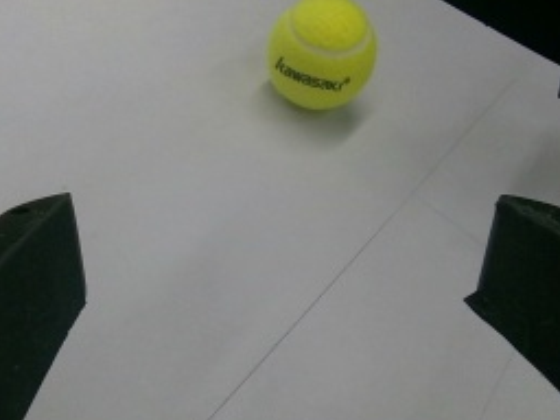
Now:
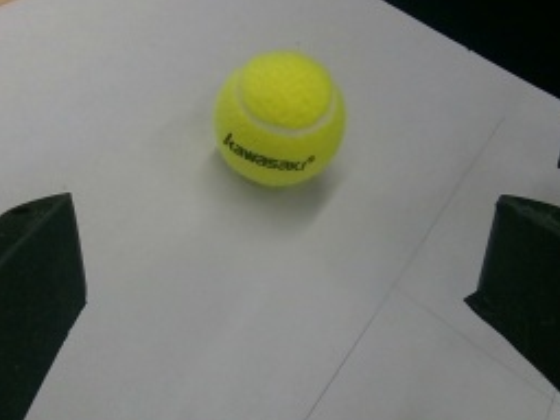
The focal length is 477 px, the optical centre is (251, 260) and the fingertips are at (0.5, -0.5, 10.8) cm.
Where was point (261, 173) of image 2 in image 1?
[304, 95]
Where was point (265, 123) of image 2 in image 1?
[312, 46]
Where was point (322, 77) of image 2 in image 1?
[359, 13]
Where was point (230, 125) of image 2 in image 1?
[282, 50]
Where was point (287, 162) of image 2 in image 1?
[327, 82]
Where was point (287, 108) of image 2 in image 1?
[330, 33]
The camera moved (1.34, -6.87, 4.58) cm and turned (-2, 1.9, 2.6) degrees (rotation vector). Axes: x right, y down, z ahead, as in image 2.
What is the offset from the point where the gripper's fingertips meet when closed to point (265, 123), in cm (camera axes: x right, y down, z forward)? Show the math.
Same point in image 1: (312, 46)
Lens distortion: small
With the camera's turn undone = (312, 46) rotated by (2, -1.9, -2.6) degrees = (287, 24)
Parallax in y = 24 - 123 = -99 px
Pixels from centre = 24 - 260 = -236 px
Depth = (focal length * move down - pixels from centre * move ahead) / parallax = (477 * (-6.87) - (-236) * 4.58) / (-99) = (-3276.99 - (-1080.88)) / (-99) = -2196.11 / (-99) = 22.2 cm
Right of the camera = (x - centre x) * depth / focal length = (265 - 251) * 22.2 / 477 = 0.7 cm
Down from the camera = (y - centre y) * depth / focal length = (123 - 260) * 22.2 / 477 = -6.4 cm
From the fingertips = (right, down, depth) - fingertips = (0.7, -6.4, 22.2) - (0.5, -0.5, 10.8) = (0.2, -5.9, 11.4) cm
Is that point where the fingertips would close? no
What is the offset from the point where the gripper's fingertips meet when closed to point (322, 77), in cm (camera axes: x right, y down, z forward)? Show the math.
Same point in image 1: (359, 13)
Lens distortion: small
With the camera's turn undone = (359, 13) rotated by (2, -1.9, -2.6) degrees = (333, -11)
Parallax in y = -11 - 77 = -88 px
Pixels from centre = -11 - 260 = -271 px
Depth = (focal length * move down - pixels from centre * move ahead) / parallax = (477 * (-6.87) - (-271) * 4.58) / (-88) = (-3276.99 - (-1241.18)) / (-88) = -2035.81 / (-88) = 23.1 cm
Right of the camera = (x - centre x) * depth / focal length = (322 - 251) * 23.1 / 477 = 3.4 cm
Down from the camera = (y - centre y) * depth / focal length = (77 - 260) * 23.1 / 477 = -8.9 cm
From the fingertips = (right, down, depth) - fingertips = (3.4, -8.9, 23.1) - (0.5, -0.5, 10.8) = (2.9, -8.4, 12.3) cm
Is that point where the fingertips would close? no
